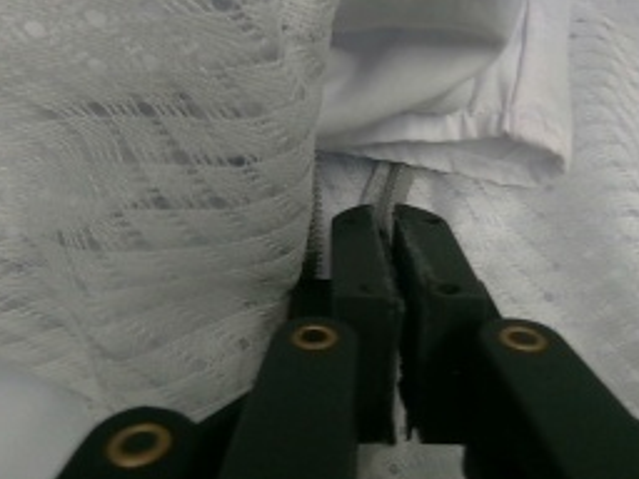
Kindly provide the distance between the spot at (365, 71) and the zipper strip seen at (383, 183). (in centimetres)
About 2.6 centimetres, straight-line.
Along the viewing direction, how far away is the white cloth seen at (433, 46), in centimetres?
Roughly 9.7 centimetres from the viewpoint.
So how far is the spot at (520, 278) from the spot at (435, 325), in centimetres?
About 3.5 centimetres apart.
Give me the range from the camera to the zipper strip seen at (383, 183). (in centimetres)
That's 11.7 centimetres.
